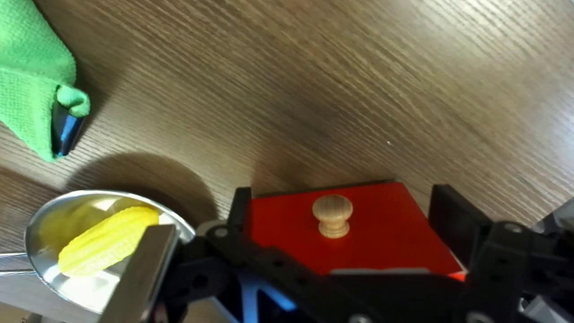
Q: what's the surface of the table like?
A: it's brown with a streaky wood grain running diagonally across it.
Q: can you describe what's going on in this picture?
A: it's a view looking down at a brown wood-grain table, with dark gripper parts along the bottom edge around a red object with a wooden knob. on the left there's a shiny metal pan with something yellow and corn-like in it, and a green cloth sits in the top left corner.
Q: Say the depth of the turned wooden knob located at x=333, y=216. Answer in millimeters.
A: About 186mm from the camera.
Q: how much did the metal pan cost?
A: i can't tell what it cost from a photo.
